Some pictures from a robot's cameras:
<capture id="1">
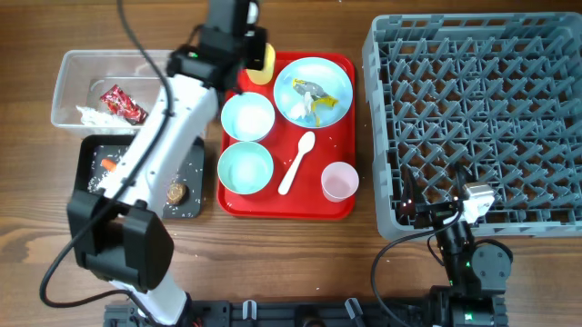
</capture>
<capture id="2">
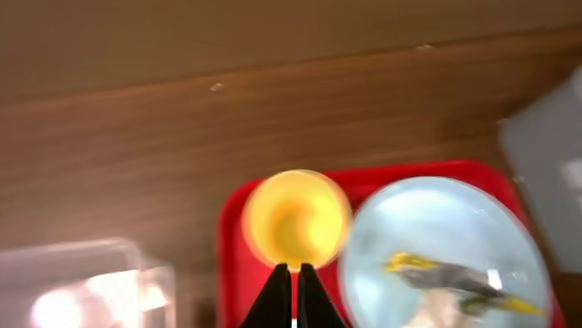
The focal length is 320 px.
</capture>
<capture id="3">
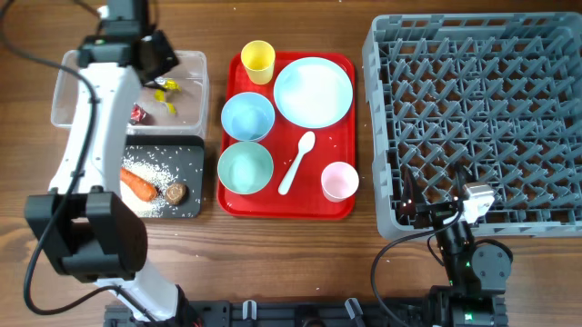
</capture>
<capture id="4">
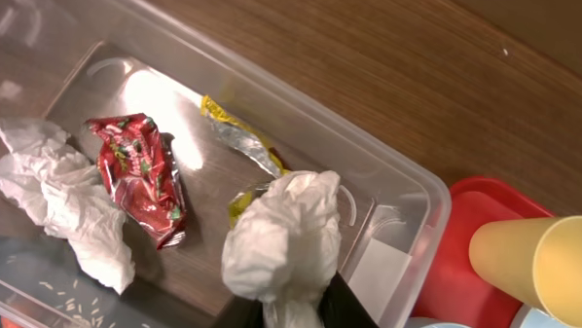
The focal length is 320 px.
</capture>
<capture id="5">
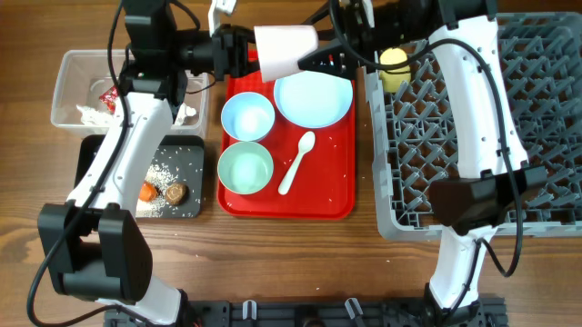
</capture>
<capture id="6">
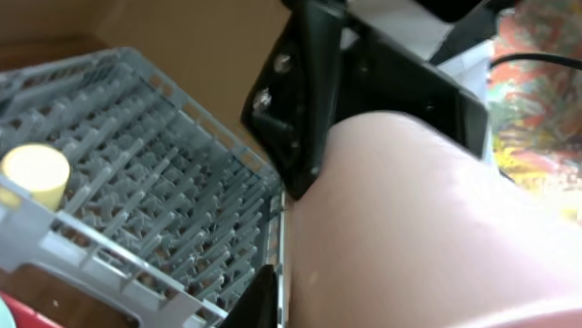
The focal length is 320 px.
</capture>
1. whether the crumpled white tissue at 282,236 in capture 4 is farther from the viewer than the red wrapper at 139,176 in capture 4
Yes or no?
no
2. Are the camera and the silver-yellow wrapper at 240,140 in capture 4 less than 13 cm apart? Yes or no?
no
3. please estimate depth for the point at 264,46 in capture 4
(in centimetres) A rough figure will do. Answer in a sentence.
The point at 264,46 in capture 4 has a depth from the camera of 30 cm.
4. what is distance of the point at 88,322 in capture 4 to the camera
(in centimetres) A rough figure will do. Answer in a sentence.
The estimated depth of the point at 88,322 in capture 4 from the camera is 25 cm.
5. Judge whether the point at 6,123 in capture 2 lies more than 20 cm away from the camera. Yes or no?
yes
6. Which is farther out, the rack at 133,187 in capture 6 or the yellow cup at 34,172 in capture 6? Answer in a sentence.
Given the rack at 133,187 in capture 6 and the yellow cup at 34,172 in capture 6, the farther one from the lens is the rack.
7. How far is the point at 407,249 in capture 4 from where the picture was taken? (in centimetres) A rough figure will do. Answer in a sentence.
The camera is separated from the point at 407,249 in capture 4 by 21 cm.
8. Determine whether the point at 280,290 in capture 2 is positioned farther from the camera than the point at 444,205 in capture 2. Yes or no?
no
